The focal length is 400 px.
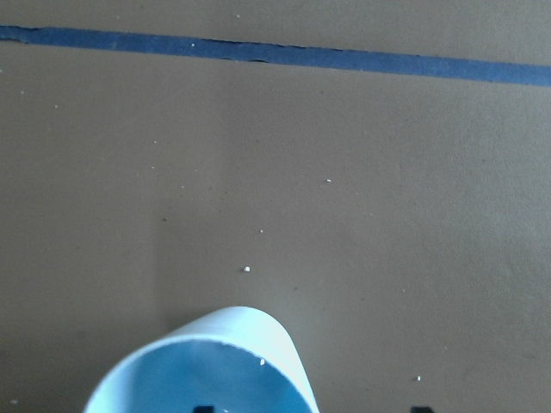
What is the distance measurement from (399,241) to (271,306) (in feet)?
0.238

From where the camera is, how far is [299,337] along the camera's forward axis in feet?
0.659

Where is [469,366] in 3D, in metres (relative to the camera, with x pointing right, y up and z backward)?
(0.096, -0.080, -0.197)

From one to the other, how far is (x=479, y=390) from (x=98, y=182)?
0.720 feet

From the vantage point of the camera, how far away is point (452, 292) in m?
0.198

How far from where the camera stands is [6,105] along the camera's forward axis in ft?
0.692

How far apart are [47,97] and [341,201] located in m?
0.163

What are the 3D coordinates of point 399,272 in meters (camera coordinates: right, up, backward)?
(0.062, -0.034, -0.199)

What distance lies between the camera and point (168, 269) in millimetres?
205

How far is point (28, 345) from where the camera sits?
208 mm

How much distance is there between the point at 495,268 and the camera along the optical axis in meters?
0.197

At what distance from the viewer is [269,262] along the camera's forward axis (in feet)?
0.664

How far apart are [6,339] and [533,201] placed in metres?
0.279

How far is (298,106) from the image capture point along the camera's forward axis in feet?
0.667

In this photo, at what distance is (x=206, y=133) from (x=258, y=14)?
6.7 centimetres

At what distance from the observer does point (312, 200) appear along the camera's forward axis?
20.2cm

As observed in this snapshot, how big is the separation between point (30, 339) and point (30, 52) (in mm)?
152

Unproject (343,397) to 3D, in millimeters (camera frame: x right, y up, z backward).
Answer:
(34, -97, -199)
